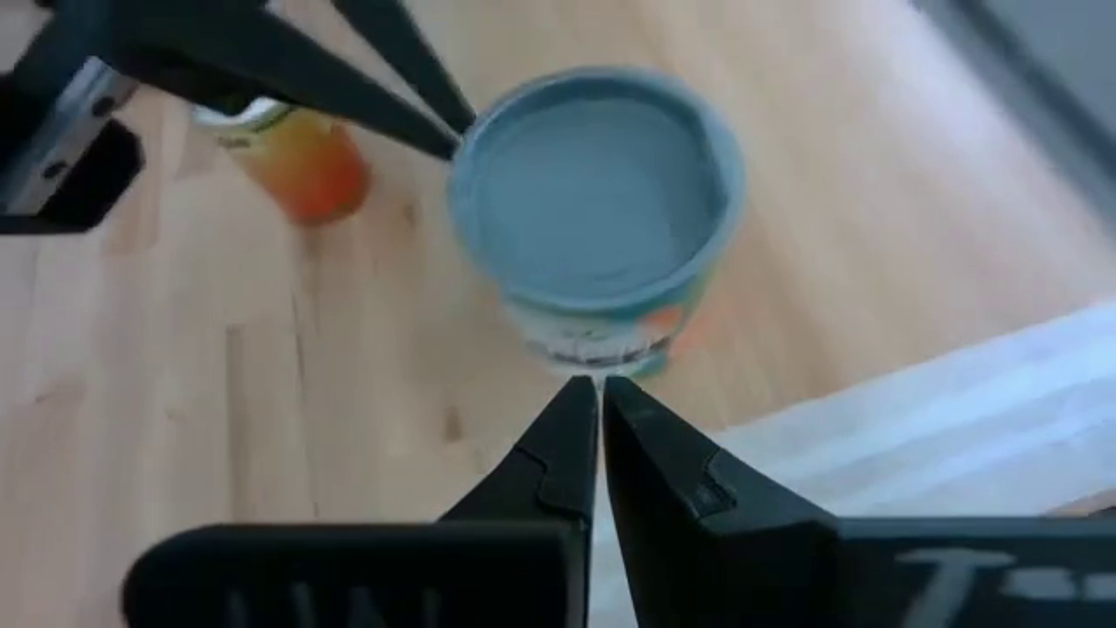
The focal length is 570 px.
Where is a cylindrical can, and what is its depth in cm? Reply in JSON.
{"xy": [598, 173], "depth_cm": 13.1}
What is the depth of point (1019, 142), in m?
0.357
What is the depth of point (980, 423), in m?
0.289
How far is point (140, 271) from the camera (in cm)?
38.0
